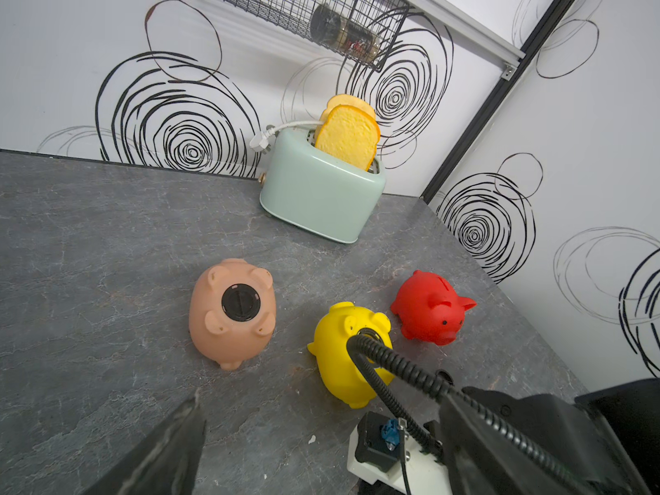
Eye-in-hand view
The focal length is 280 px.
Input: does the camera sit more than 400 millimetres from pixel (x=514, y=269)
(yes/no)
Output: Yes
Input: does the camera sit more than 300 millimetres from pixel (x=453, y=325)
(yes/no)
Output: Yes
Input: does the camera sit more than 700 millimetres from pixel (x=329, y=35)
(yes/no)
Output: No
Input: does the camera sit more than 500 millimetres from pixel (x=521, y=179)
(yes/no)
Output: Yes
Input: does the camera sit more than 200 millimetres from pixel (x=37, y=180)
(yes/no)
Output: Yes
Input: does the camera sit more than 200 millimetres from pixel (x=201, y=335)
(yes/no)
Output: Yes
